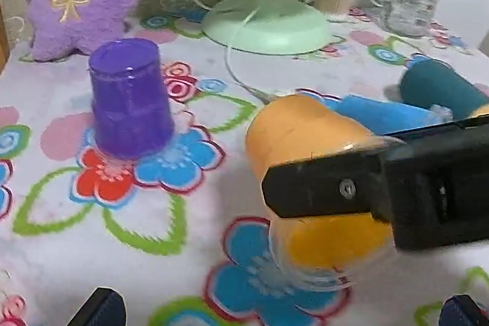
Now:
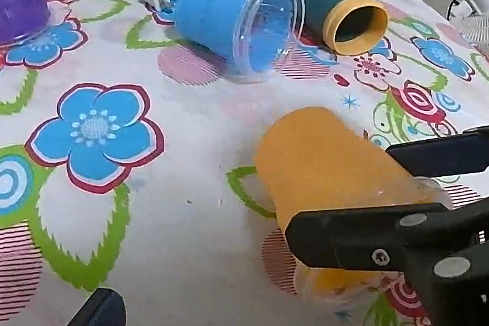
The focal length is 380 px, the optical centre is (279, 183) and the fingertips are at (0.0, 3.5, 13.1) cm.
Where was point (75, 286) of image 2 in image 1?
out of view
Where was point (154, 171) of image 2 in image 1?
[351, 322]
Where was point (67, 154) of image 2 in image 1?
[254, 306]
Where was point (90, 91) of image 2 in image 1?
[254, 227]
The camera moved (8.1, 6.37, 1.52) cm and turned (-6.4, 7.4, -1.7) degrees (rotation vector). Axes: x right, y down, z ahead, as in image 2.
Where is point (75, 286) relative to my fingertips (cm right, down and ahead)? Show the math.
Same point in image 1: out of view, so can't triangulate
Depth by eye ≈ 15.4 cm
Right of the camera ≈ -9.5 cm
Down from the camera ≈ 4.8 cm
From the fingertips = (right, down, depth) − fingertips = (-9.5, 4.8, 15.4) − (0.0, 3.5, 13.1) = (-9.5, 1.3, 2.3) cm
If I closed now, would that point be between the fingertips? no
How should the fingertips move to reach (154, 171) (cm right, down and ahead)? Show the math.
Same point in image 1: (351, 322)
Lens distortion: small
Corrected for the turn = (351, 322) rotated by (6.4, -7.4, 1.7) degrees = (296, 275)
Shift in x = 296 − 154 = 142 px
Pixels from centre = 296 − 279 = 17 px
Depth = (focal length × move right − pixels from centre × move ahead) / shift = (380 × 8.1 − 17 × 1.52) / 142 = (3078 − 25.84) / 142 = 3052.16 / 142 = 21.5 cm
Right of the camera ≈ -7.3 cm
Down from the camera ≈ -0.7 cm
From the fingertips = (right, down, depth) − fingertips = (-7.3, -0.7, 21.5) − (0.0, 3.5, 13.1) = (-7.3, -4.2, 8.4) cm
If I closed now, would that point be between the fingertips? no
